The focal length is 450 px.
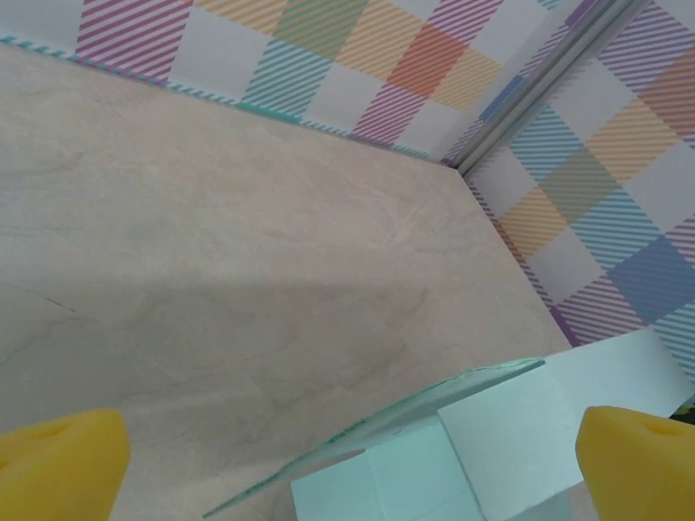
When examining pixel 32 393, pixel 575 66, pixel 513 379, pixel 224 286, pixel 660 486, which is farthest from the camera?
pixel 575 66

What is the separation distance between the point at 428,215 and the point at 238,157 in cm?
26.9

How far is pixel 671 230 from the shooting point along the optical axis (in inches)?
22.81

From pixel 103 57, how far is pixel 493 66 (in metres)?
0.510

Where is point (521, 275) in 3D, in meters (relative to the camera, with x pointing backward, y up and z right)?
(-0.653, -0.023, 0.254)

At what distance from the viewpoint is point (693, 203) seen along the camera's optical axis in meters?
0.564

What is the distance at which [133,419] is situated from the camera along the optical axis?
0.255m

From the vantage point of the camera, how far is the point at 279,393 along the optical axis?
0.318m

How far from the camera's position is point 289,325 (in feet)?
1.185

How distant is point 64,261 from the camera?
0.291 m

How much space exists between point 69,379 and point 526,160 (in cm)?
70.4

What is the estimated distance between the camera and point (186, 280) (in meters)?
0.333

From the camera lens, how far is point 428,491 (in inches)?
8.68

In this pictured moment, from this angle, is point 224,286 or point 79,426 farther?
point 224,286

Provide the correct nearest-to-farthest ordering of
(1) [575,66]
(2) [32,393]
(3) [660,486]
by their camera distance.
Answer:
(3) [660,486] < (2) [32,393] < (1) [575,66]

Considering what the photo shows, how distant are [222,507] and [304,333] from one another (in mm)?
144

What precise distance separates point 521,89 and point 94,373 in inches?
27.70

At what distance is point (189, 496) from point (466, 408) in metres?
0.175

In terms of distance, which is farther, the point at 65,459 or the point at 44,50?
the point at 44,50

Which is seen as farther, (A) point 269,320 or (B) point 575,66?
(B) point 575,66

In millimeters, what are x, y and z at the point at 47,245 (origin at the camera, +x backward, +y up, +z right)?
(-291, 10, -196)

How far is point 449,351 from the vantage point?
45.3 centimetres

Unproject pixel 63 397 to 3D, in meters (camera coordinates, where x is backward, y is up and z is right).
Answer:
(-0.243, -0.075, -0.155)
